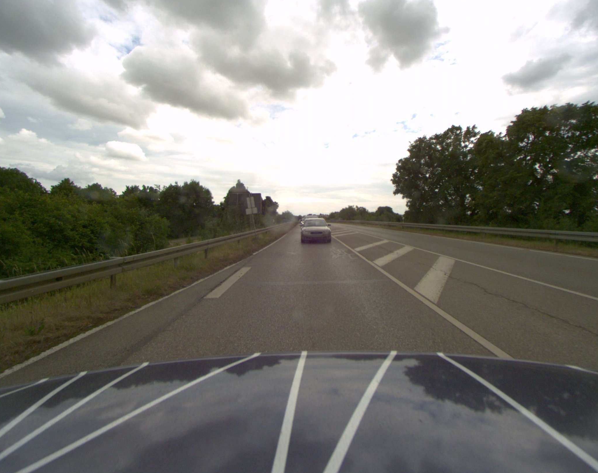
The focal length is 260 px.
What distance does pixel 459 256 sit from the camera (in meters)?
9.81

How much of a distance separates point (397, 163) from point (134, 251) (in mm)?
25580

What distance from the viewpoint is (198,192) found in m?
42.6

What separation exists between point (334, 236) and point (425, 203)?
442 inches

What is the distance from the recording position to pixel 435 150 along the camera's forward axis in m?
23.8

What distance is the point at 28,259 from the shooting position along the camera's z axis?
1192cm

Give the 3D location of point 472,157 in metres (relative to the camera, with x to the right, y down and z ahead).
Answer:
(15.69, -7.19, 23.14)

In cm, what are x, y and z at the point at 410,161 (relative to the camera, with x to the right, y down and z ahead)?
(1080, -721, 2480)

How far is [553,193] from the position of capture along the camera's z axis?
15.0m

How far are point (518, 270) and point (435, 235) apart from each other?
38.7 ft

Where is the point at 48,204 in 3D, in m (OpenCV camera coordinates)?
(-13.55, -1.76, 14.53)

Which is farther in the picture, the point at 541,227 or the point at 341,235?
the point at 341,235

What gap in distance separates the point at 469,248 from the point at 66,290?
1387 centimetres

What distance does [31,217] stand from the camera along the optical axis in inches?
544

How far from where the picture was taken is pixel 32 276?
1174 centimetres

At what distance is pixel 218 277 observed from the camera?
7646mm

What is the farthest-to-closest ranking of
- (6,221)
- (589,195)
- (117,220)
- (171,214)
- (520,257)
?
(171,214) → (117,220) → (589,195) → (6,221) → (520,257)

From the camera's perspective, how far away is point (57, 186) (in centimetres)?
4682

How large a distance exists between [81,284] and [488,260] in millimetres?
11119

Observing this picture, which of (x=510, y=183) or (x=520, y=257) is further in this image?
(x=510, y=183)

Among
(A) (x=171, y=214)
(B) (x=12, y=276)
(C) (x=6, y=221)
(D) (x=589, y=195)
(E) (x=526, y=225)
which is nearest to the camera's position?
(B) (x=12, y=276)

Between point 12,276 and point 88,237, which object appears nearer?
point 12,276

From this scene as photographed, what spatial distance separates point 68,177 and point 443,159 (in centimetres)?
6010
